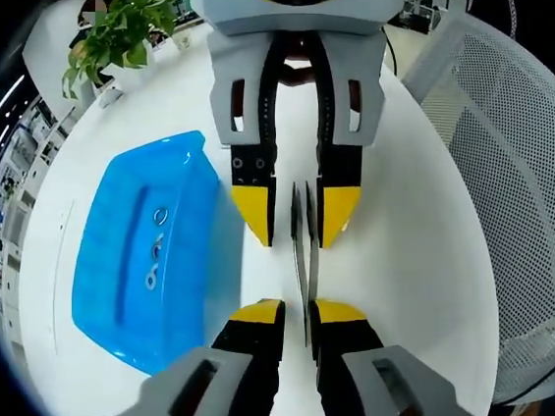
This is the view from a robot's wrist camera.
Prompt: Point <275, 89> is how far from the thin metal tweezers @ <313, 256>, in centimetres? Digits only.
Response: 10.6

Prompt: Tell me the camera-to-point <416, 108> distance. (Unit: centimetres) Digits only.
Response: 19.4

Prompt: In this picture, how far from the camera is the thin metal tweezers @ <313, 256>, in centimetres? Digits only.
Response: 13.7

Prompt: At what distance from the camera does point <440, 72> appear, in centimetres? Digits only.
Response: 17.0

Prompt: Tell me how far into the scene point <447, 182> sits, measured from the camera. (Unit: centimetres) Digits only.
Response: 14.2

